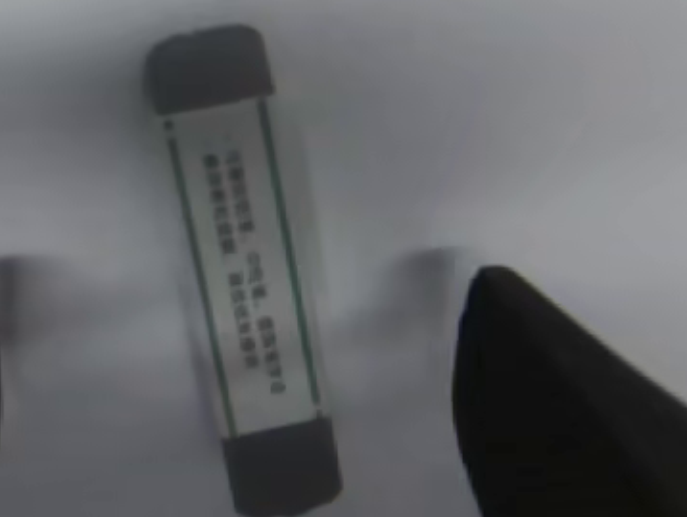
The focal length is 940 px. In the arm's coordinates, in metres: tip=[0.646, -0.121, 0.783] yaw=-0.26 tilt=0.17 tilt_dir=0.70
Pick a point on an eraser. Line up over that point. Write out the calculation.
Eraser: pixel (244, 320)
Where the gripper would land: (234, 349)
Offset right in the picture ≈ 0.002 m
Offset up in the picture ≈ 0.006 m
Picture right, in the arm's axes = (cos(yaw), sin(yaw)) = (cos(-0.26), sin(-0.26)) = (0.966, -0.257)
Picture up, in the arm's axes = (-sin(yaw), cos(yaw)) = (0.257, 0.966)
Move = offset right · picture right + offset up · picture up = 0.002 · (0.966, -0.257) + 0.006 · (0.257, 0.966) = (0.003, 0.005) m
New position = tip + move = (0.646, -0.121) + (0.003, 0.005) = (0.649, -0.116) m
Length of the move = √(0.003² + 0.005²) = 0.006 m
Lined up before moving (within 0.02 m)? 0.006 < 0.02, so yes
